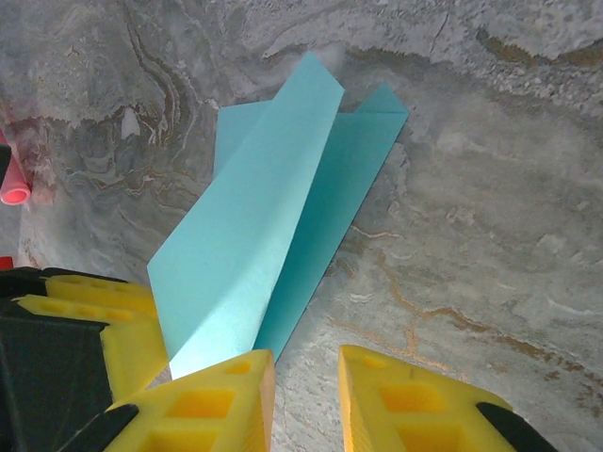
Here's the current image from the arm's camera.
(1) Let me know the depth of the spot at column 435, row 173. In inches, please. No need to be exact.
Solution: 4 inches
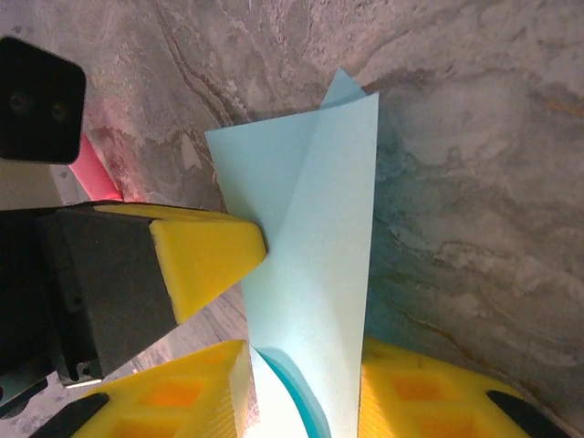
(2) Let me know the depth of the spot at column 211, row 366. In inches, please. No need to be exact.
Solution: 3 inches
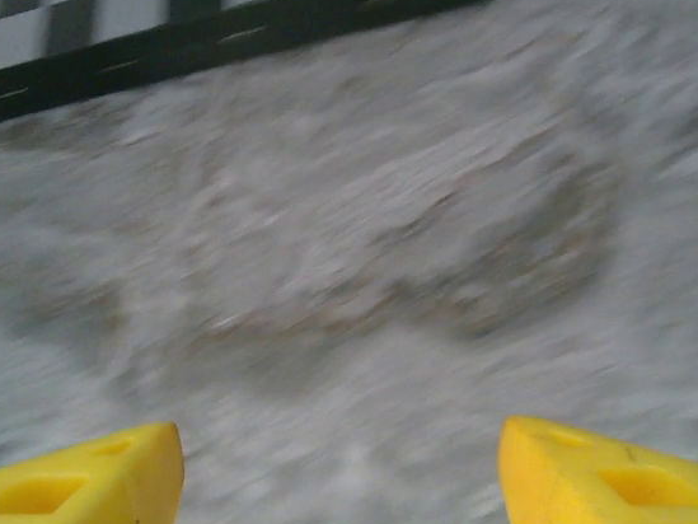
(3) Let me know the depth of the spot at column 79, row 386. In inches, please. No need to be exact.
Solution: 10 inches
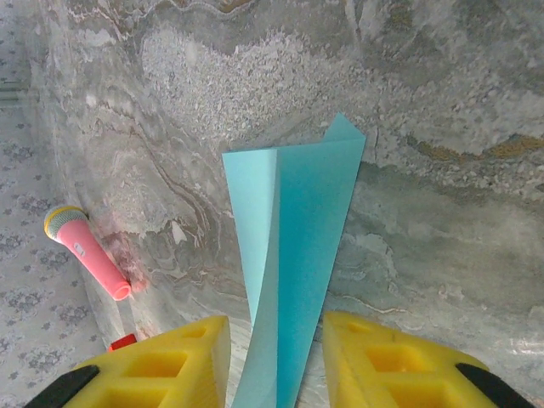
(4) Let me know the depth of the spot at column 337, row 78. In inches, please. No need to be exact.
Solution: 4 inches
